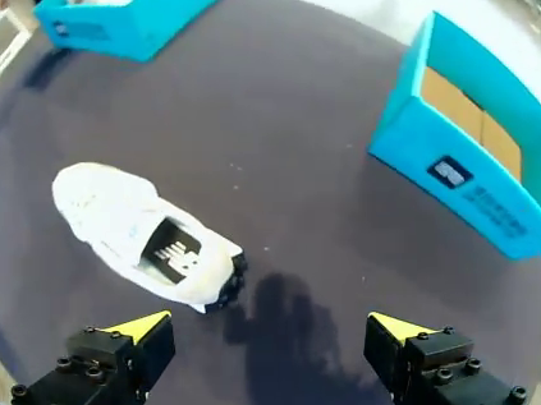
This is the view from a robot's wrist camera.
depth to the spot at column 395, row 201 (centimeters): 36.4
distance from camera to the spot at column 220, row 53 (centimeters): 42.2
the spot at column 230, row 100 depth from viewpoint (centimeters): 39.3
direct distance the spot at column 230, row 100–the spot at column 220, row 53 (centimeters): 11.7
the spot at column 294, row 317 depth value (centimeters): 31.1
point-to-point distance the spot at column 241, row 138–the spot at column 294, row 317 (centimeters): 25.3
Distance (the spot at column 395, row 201, the spot at column 45, row 161) (centimeters): 58.4
